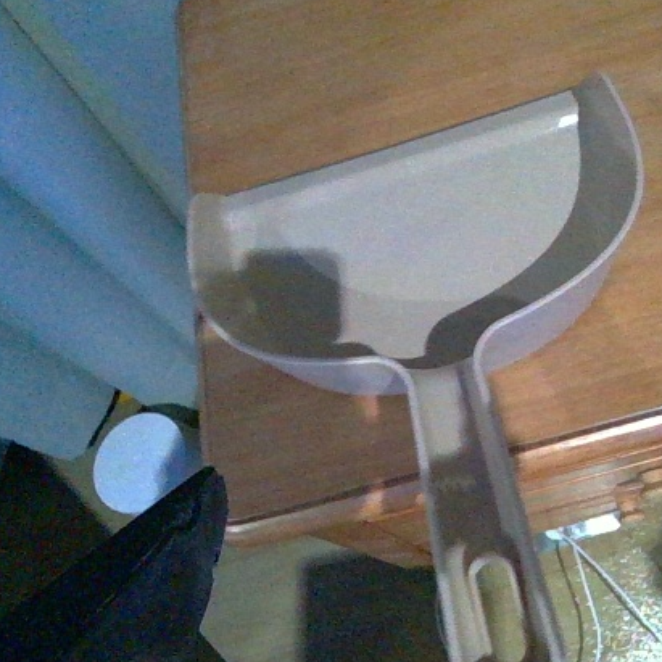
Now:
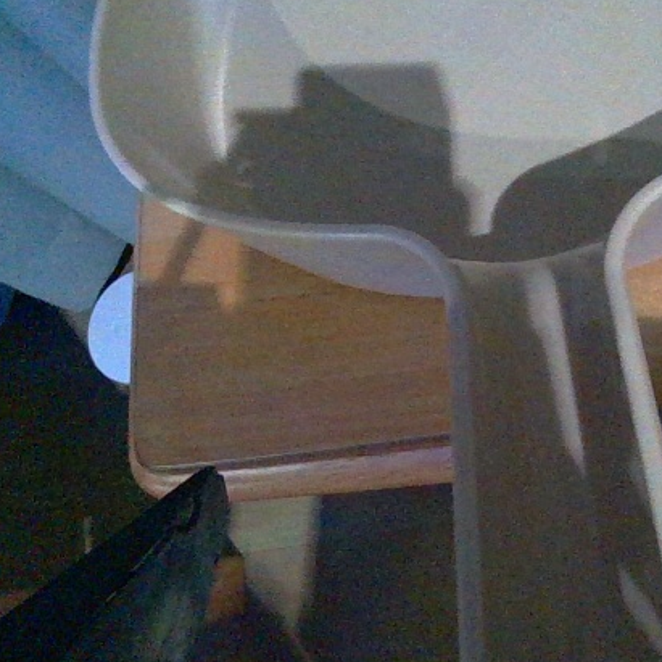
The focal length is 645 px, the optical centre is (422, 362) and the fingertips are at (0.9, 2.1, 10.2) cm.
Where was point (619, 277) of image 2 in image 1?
[481, 375]
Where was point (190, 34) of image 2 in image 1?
[228, 248]
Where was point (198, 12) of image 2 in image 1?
[231, 235]
